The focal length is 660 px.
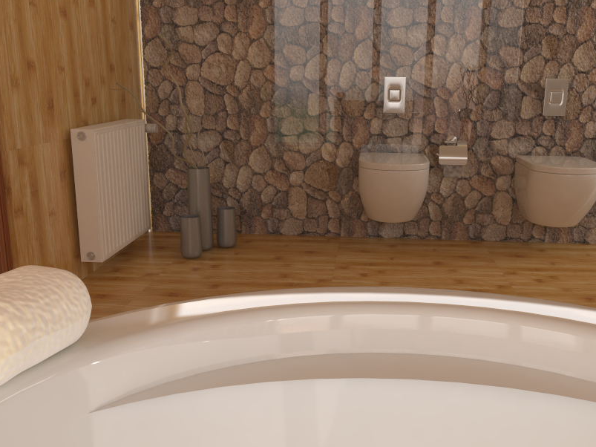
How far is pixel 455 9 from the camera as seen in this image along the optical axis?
11.7 feet

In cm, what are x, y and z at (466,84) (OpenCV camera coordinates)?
(94, -77, 365)

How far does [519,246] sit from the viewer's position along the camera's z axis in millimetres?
3743

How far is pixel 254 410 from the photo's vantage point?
0.71m

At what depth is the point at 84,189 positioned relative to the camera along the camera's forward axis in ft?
9.71

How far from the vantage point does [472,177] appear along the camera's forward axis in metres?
3.76

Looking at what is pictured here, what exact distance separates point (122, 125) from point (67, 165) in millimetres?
405

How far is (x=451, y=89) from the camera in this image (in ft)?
12.0

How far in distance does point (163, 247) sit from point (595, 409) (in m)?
3.20

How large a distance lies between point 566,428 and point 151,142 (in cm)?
351

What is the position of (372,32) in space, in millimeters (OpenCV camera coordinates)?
(413, -1050, 3647)

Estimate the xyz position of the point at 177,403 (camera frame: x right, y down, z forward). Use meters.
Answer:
(-0.12, 0.18, 0.67)

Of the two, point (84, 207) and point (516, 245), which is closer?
point (84, 207)

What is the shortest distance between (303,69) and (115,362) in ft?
10.7

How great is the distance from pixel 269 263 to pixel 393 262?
643 millimetres

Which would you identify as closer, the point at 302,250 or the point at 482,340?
the point at 482,340

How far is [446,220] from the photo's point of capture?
3.83m

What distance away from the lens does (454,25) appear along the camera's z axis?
3595mm

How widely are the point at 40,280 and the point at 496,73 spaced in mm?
3432

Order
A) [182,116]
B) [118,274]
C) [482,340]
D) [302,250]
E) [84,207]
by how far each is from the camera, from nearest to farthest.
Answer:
[482,340] → [84,207] → [118,274] → [302,250] → [182,116]

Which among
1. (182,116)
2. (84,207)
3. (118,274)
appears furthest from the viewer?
(182,116)

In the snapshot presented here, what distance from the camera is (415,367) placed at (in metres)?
0.70

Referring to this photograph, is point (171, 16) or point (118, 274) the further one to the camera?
point (171, 16)
